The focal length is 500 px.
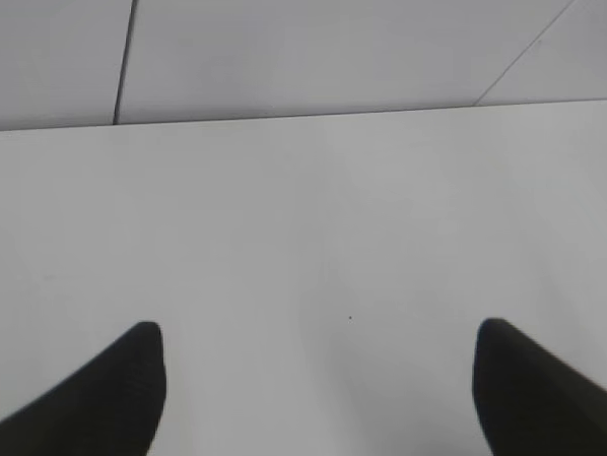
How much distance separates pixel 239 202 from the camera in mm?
377

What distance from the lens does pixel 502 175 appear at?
517 mm

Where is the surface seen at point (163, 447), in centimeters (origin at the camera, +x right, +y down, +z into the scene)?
(-7.4, 11.7, 27.4)

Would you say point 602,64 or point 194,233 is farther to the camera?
point 602,64

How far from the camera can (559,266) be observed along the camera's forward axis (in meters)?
0.476

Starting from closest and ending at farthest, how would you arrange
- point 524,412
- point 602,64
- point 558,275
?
1. point 524,412
2. point 558,275
3. point 602,64

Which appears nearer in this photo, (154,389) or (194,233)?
(154,389)

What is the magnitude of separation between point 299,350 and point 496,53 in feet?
1.141

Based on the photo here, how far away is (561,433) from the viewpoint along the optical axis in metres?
0.080

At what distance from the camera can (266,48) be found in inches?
14.19

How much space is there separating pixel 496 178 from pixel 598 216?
0.132 meters

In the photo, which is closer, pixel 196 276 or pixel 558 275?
pixel 196 276

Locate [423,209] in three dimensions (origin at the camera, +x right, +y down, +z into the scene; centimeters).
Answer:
(10.8, -1.6, 44.7)

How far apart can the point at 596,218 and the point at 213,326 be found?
0.440 metres

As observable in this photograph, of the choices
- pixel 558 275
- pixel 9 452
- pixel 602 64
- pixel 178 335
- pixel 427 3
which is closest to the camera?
pixel 9 452

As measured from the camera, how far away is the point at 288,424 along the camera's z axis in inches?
12.01

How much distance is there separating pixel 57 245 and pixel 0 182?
5.5 cm

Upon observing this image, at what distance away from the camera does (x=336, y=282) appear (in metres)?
0.371

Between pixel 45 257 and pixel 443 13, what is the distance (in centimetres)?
34.0

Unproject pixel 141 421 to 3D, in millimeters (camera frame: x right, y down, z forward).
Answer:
(-31, 37, 98)

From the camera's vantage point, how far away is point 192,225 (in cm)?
35.1

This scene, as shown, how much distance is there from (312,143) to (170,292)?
0.189 meters

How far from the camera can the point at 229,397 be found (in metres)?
0.301
